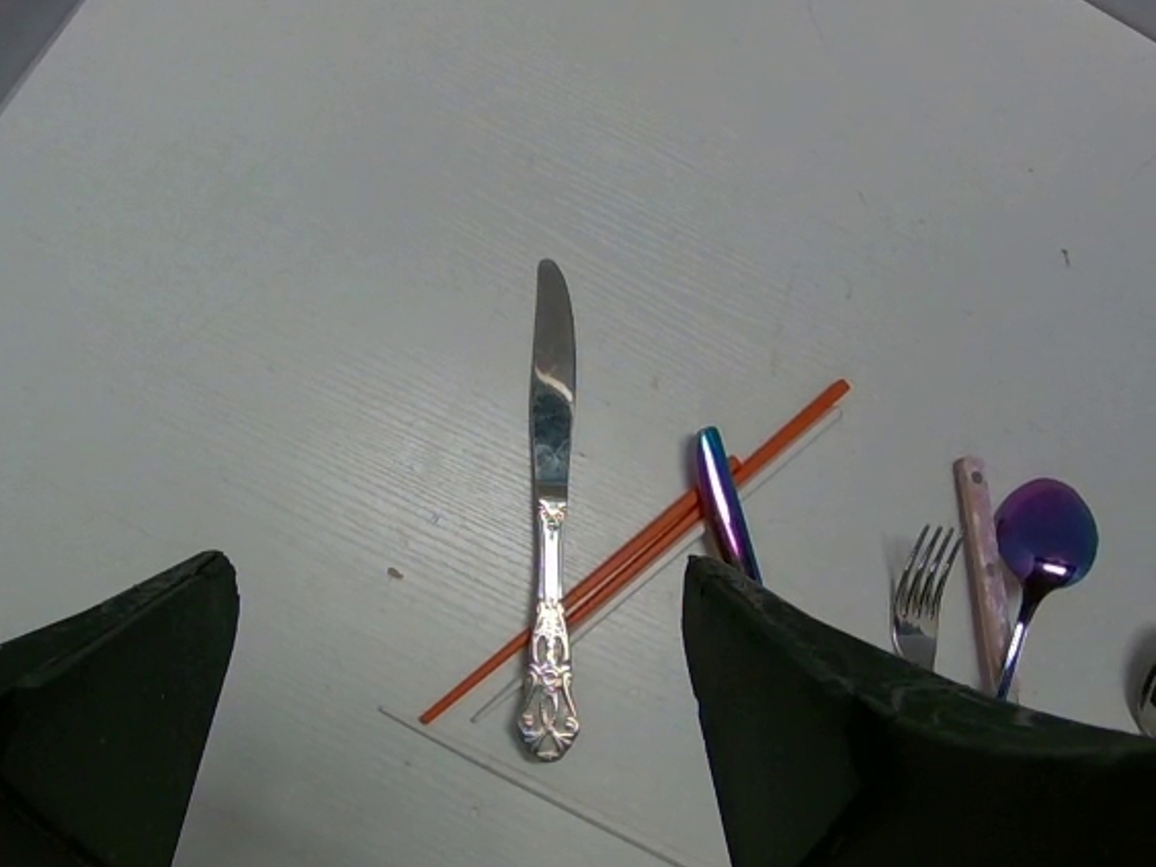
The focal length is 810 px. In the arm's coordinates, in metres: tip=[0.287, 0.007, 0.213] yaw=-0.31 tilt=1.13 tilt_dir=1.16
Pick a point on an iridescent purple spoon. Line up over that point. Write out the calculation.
Iridescent purple spoon: pixel (1044, 531)
Going straight down, the gripper lands at: (376, 626)
Error right in the image ≈ 0.317 m
Error up in the image ≈ 0.047 m
Image right, in the arm's axes = (cos(yaw), sin(yaw)) = (cos(-0.31), sin(-0.31)) = (0.952, -0.305)
Image up, in the arm's axes = (-sin(yaw), cos(yaw)) = (0.305, 0.952)
Move = error right · image right + error up · image up = 0.317 · (0.952, -0.305) + 0.047 · (0.305, 0.952) = (0.316, -0.052) m
Goal = tip + move = (0.287, 0.007) + (0.316, -0.052) = (0.603, -0.045) m
Distance to move = √(0.316² + (-0.052)²) = 0.320 m
Lined up to begin with (within 0.02 m)? 0.320 ≥ 0.02, so no
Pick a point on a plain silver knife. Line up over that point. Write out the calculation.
Plain silver knife: pixel (552, 476)
Going straight down, the gripper lands at: (376, 626)
Error right in the image ≈ 0.076 m
Error up in the image ≈ 0.067 m
Image right, in the arm's axes = (cos(yaw), sin(yaw)) = (cos(-0.31), sin(-0.31)) = (0.952, -0.305)
Image up, in the arm's axes = (-sin(yaw), cos(yaw)) = (0.305, 0.952)
Move = error right · image right + error up · image up = 0.076 · (0.952, -0.305) + 0.067 · (0.305, 0.952) = (0.093, 0.041) m
Goal = tip + move = (0.287, 0.007) + (0.093, 0.041) = (0.380, 0.048) m
Distance to move = √(0.093² + 0.041²) = 0.102 m
Lined up to begin with (within 0.02 m)? 0.102 ≥ 0.02, so no
